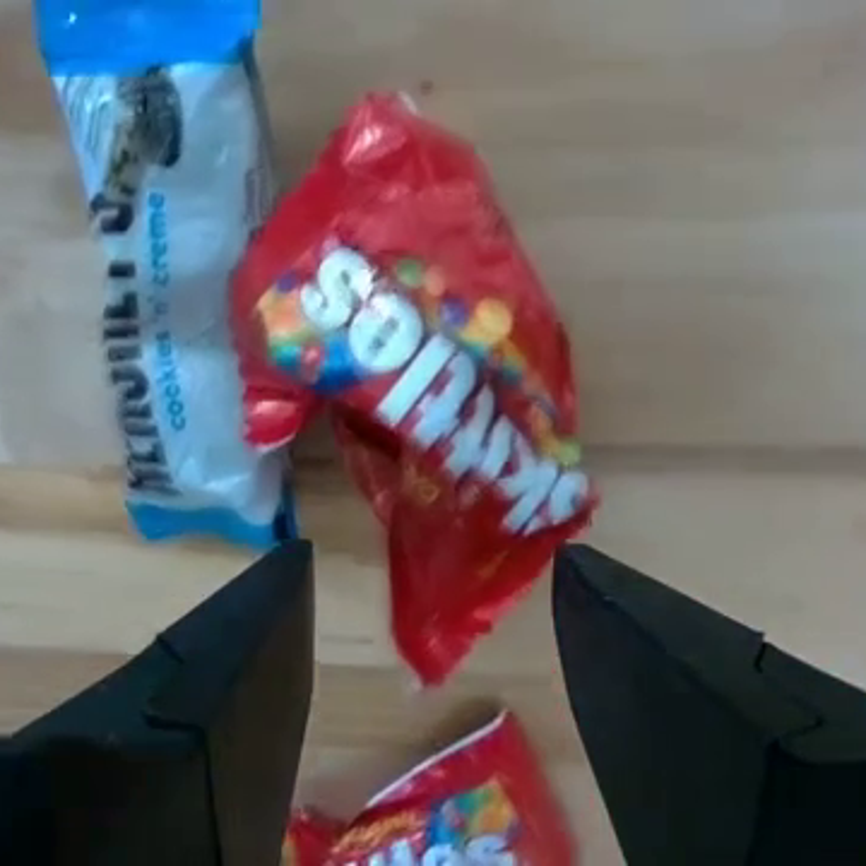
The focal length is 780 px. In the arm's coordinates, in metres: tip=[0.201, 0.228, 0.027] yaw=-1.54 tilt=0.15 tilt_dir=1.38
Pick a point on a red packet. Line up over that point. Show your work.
Red packet: at (419, 410)
Spot straight below the gripper: (440, 552)
Gap right in the picture ≈ -0.003 m
Gap up in the picture ≈ 0.023 m
Picture right, in the arm's axes = (cos(yaw), sin(yaw)) = (cos(-1.54), sin(-1.54)) = (0.031, -1.000)
Picture up, in the arm's axes = (-sin(yaw), cos(yaw)) = (1.000, 0.031)
Move = gap right * picture right + gap up * picture up = -0.003 * (0.031, -1.000) + 0.023 * (1.000, 0.031) = (0.023, 0.004) m
New position = tip + move = (0.201, 0.228) + (0.023, 0.004) = (0.224, 0.232) m
Distance to move = sqrt(0.023^2 + 0.004^2) = 0.023 m
Lined up already (within 0.02 m)? 0.023 >= 0.02, so no
